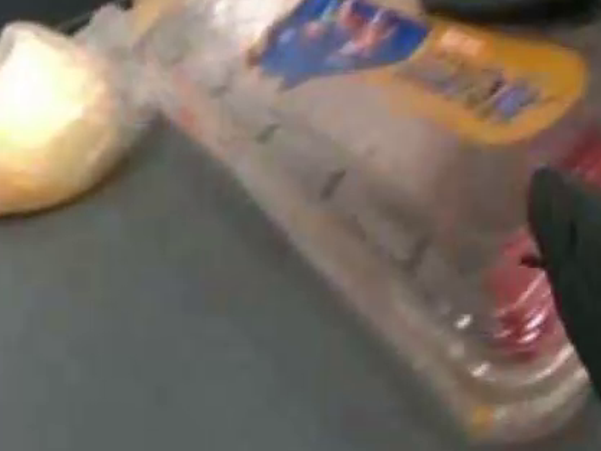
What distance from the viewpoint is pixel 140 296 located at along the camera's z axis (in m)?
0.25

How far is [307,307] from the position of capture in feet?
0.75

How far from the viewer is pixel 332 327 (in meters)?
0.22

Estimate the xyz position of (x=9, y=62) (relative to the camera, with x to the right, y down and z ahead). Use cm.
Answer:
(-13.3, -5.6, 30.2)

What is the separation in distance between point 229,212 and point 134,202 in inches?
1.99

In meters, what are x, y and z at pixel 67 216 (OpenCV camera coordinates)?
(-0.107, -0.003, 0.308)

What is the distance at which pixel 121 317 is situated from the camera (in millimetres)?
244

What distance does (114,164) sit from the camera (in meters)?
0.33

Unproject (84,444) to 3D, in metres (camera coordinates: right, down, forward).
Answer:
(-0.064, 0.048, 0.200)

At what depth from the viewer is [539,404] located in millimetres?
168

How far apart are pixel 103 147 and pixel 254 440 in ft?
0.53

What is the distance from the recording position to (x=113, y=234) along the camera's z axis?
289mm

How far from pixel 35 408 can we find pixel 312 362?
8.9 cm

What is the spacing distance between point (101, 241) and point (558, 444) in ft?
0.61

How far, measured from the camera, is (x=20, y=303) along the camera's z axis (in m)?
0.26

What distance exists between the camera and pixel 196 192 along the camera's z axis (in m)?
0.30

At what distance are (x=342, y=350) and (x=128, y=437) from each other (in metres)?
0.07
